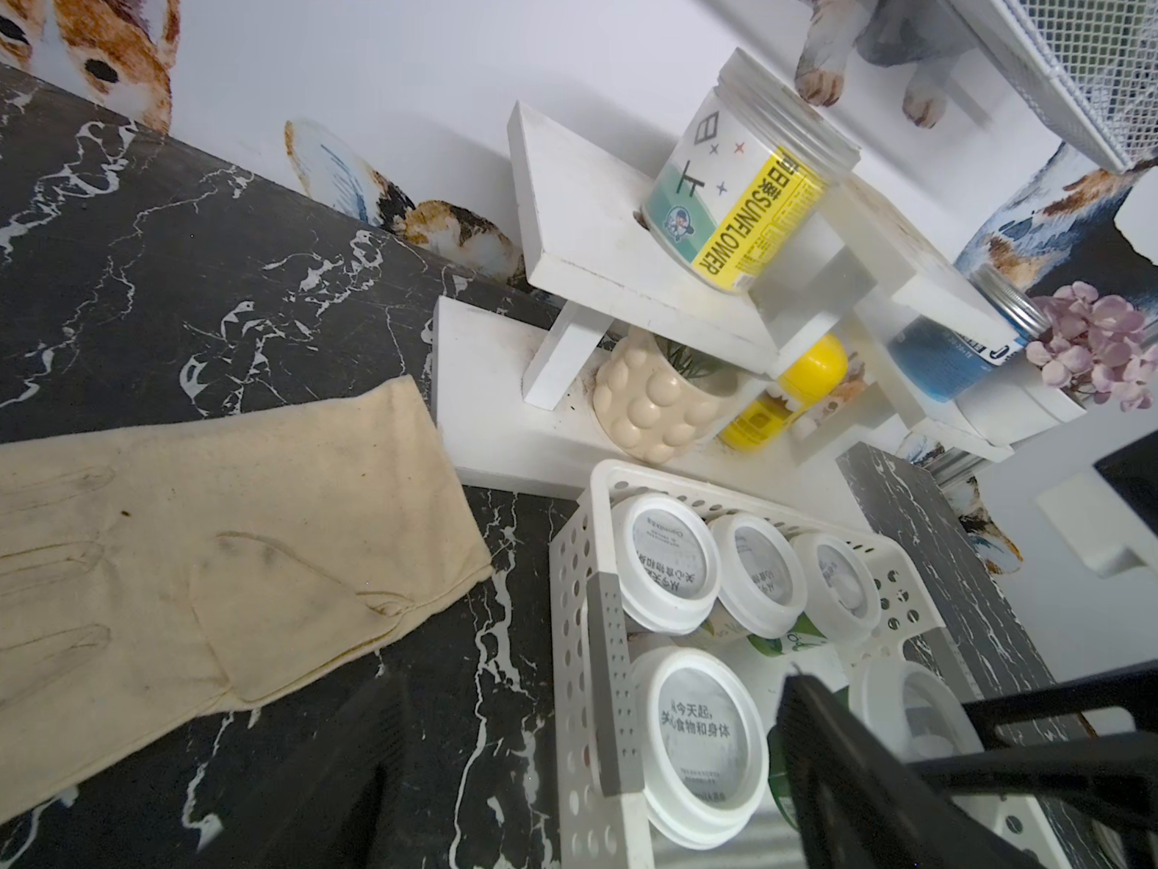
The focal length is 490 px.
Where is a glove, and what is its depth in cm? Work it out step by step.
Location: (145, 575)
Endpoints: (72, 435), (201, 712)
Apparent size = sqrt((201 - 72)**2 + (712 - 435)**2) = 306 px
Real size ~ 12.4 cm
Depth = focal length * real size / apparent size = 490 * 12.4 / 306 = 19.9 cm
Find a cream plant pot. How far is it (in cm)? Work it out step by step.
Location: (655, 412)
Endpoints: (597, 374), (716, 428)
Apparent size = sqrt((716 - 597)**2 + (428 - 374)**2) = 131 px
Real size ~ 9.8 cm
Depth = focal length * real size / apparent size = 490 * 9.8 / 131 = 36.7 cm
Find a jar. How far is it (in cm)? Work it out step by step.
Location: (757, 159)
Endpoints: (685, 131), (795, 229)
Apparent size = sqrt((795 - 685)**2 + (229 - 131)**2) = 147 px
Real size ~ 7.5 cm
Depth = focal length * real size / apparent size = 490 * 7.5 / 147 = 25.0 cm
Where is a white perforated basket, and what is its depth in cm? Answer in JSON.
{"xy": [606, 842], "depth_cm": 18.8}
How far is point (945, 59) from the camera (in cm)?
39.9
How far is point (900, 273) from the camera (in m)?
0.244
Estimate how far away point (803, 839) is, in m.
0.078
